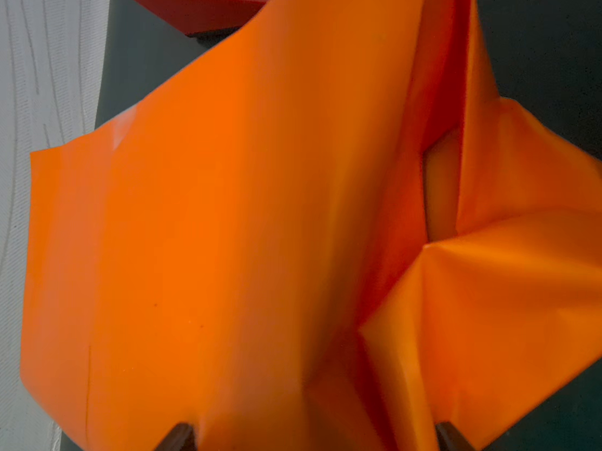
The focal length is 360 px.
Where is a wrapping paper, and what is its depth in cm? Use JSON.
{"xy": [331, 259], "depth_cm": 8.1}
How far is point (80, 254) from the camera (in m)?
0.15
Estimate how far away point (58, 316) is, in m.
0.16
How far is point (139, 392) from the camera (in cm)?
11.4
